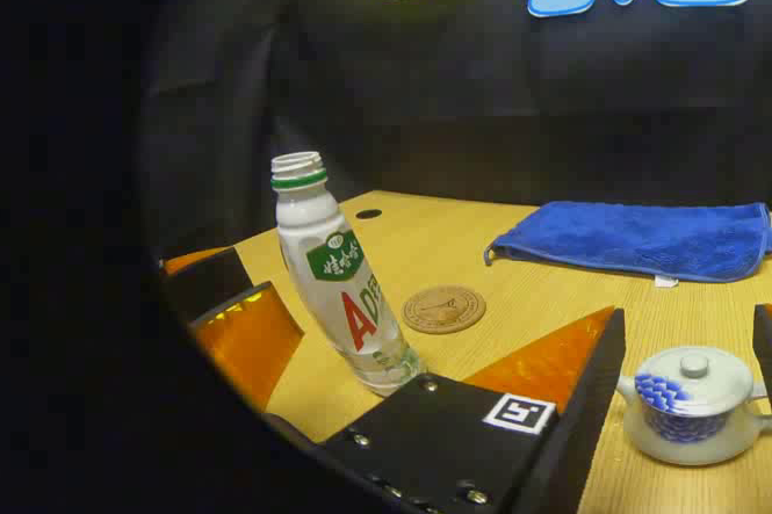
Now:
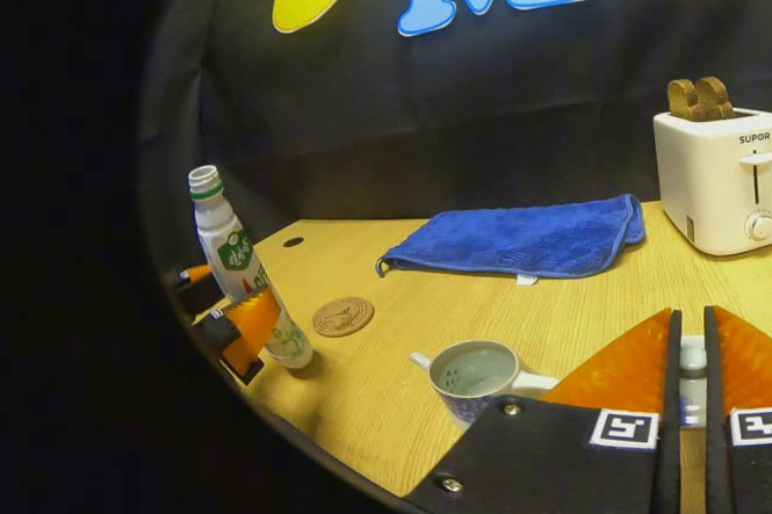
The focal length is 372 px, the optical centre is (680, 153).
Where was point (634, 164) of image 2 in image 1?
[759, 173]
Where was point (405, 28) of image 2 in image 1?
[536, 8]
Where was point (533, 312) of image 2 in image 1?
[682, 316]
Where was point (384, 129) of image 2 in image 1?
[498, 109]
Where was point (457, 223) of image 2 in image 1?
[576, 215]
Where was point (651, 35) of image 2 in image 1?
out of view
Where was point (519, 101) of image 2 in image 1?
[656, 98]
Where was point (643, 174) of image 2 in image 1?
[766, 184]
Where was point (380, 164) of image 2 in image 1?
[487, 144]
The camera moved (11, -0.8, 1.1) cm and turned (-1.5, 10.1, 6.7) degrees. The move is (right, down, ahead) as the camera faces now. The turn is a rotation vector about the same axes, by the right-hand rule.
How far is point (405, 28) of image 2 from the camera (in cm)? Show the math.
Same point in image 1: (536, 8)
Lens distortion: too large to triangulate
Estimated depth ≈ 48.7 cm
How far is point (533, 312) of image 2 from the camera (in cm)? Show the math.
Same point in image 1: (682, 316)
Lens distortion: too large to triangulate
Estimated depth ≈ 31.7 cm
